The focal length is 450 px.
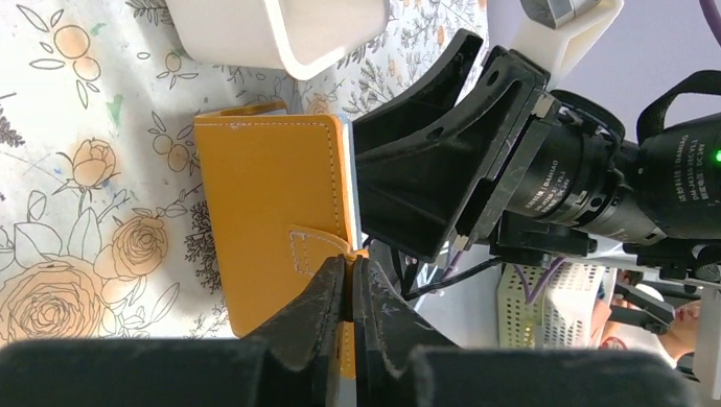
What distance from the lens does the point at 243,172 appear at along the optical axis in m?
0.178

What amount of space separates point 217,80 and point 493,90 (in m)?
0.130

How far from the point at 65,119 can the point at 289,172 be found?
0.273 feet

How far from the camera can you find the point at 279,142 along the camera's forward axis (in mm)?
162

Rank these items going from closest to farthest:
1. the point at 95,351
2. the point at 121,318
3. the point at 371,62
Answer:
the point at 95,351, the point at 121,318, the point at 371,62

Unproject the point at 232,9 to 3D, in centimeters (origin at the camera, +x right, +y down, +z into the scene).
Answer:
(-4.8, -7.3, 16.9)

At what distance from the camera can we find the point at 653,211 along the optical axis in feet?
0.701

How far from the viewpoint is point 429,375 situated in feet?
0.105

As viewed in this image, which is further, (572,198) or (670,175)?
(572,198)

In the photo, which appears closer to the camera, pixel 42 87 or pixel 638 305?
pixel 42 87

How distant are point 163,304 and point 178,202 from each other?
4.7 cm

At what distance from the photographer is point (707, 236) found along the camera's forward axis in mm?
204

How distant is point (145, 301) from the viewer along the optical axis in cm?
19.4

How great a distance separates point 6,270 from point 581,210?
0.822 feet

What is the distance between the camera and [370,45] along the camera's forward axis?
352mm

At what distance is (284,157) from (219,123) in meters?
0.034

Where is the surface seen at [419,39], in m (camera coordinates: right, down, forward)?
(0.057, -0.158, 0.434)

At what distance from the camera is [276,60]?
169 mm

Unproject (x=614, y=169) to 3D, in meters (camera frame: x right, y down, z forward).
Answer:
(0.130, -0.017, 0.229)

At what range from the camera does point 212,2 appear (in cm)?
17.3

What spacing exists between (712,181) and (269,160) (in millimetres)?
177

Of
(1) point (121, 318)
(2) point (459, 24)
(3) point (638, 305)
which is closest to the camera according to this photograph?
(1) point (121, 318)

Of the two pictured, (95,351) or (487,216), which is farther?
(487,216)
